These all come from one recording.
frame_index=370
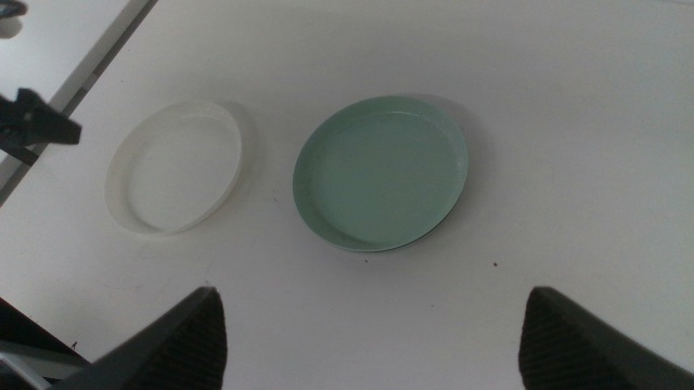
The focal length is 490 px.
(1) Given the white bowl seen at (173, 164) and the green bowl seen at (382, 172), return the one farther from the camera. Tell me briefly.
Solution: My answer is the white bowl.
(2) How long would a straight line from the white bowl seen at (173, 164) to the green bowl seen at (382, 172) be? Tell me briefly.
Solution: Around 0.275 meters, point to point.
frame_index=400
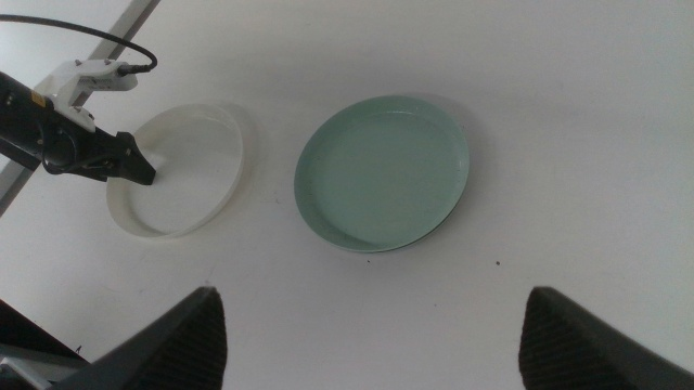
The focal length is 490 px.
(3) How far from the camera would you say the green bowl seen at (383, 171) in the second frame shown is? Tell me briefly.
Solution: Roughly 0.525 meters from the viewpoint.
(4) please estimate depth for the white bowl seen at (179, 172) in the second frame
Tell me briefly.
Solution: About 0.616 meters.
